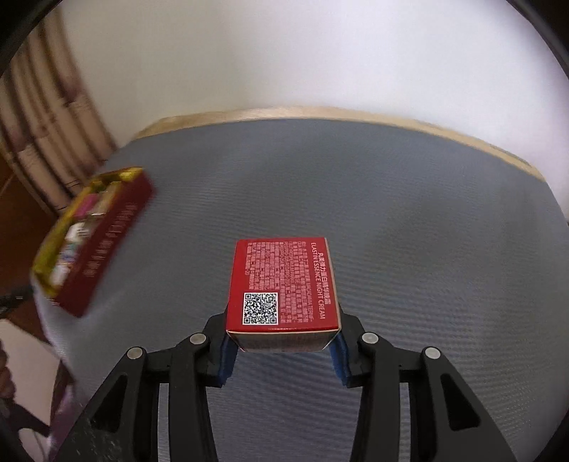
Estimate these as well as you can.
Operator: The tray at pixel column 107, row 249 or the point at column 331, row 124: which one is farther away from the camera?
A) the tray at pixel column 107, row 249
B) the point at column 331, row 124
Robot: B) the point at column 331, row 124
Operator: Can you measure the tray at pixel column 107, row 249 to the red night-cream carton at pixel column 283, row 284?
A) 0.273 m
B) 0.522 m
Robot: A) 0.273 m
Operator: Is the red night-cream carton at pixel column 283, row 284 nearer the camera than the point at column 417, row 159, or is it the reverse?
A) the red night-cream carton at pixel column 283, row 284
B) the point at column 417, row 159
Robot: A) the red night-cream carton at pixel column 283, row 284
